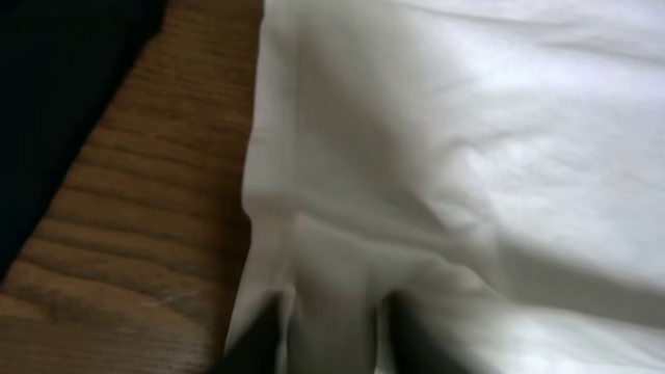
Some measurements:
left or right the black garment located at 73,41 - Left.
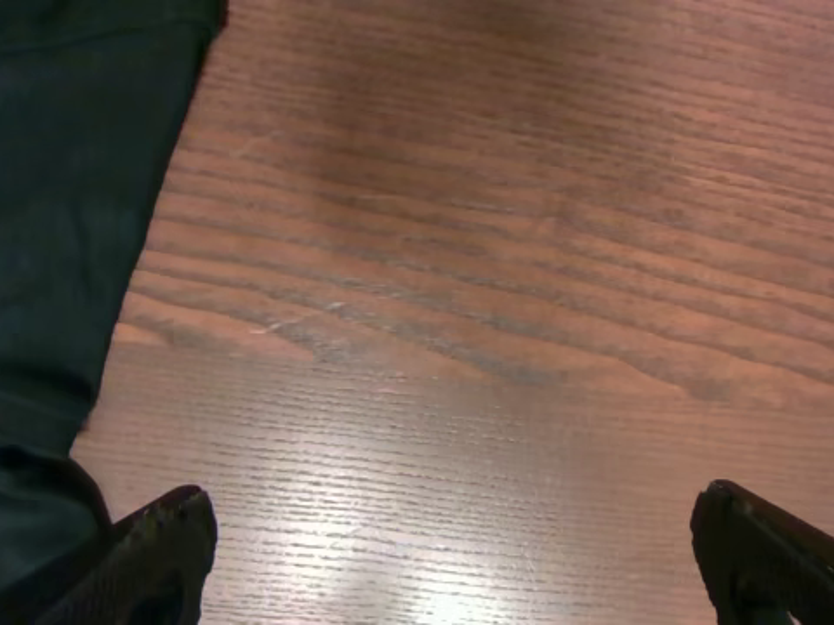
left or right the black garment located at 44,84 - Left.
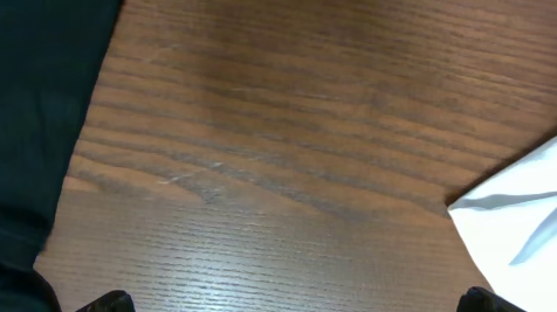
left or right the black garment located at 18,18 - Left.
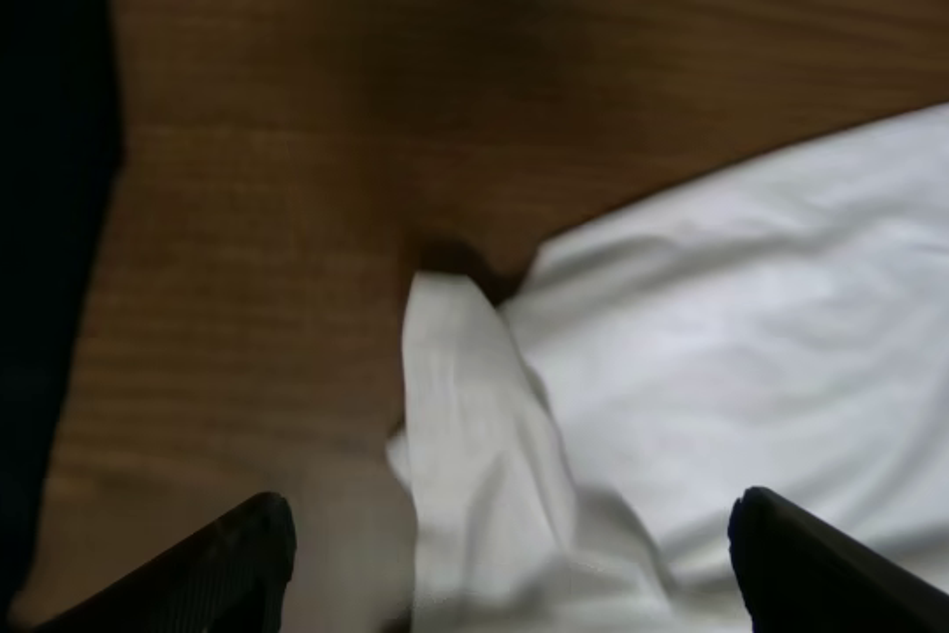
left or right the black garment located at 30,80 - Left.
